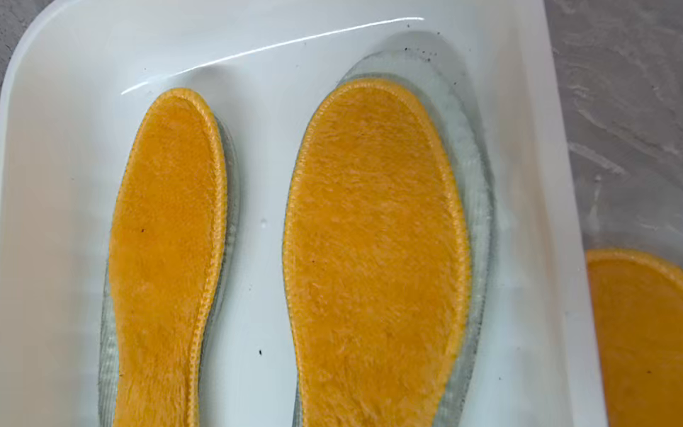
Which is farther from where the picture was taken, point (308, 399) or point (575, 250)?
point (308, 399)

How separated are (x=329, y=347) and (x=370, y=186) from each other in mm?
69

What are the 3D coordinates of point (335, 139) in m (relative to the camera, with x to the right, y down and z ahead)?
(-0.005, -0.033, 0.226)

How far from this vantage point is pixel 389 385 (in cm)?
20.8

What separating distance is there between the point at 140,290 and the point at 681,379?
23.3cm

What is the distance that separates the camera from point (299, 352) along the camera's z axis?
22.0cm

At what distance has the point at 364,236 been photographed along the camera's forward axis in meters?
0.22

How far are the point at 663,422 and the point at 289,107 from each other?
19.5 centimetres

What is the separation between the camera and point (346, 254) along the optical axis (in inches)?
8.66

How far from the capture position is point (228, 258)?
0.793ft

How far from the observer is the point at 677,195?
0.703 feet

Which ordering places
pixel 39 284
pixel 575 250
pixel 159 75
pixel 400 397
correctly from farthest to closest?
pixel 159 75, pixel 39 284, pixel 400 397, pixel 575 250

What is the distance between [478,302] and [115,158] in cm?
21.6

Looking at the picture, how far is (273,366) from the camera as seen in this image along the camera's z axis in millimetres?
243

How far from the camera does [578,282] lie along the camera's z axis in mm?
152

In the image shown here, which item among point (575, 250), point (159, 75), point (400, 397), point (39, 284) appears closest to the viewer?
point (575, 250)

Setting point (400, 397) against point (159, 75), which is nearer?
point (400, 397)

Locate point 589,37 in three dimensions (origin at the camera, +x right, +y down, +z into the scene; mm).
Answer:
(103, -71, 228)

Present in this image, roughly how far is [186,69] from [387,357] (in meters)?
0.18

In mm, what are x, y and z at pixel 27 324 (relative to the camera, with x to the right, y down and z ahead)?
(-167, 56, 228)

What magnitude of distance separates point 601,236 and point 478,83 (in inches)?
3.00

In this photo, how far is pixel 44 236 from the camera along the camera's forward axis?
23.9cm
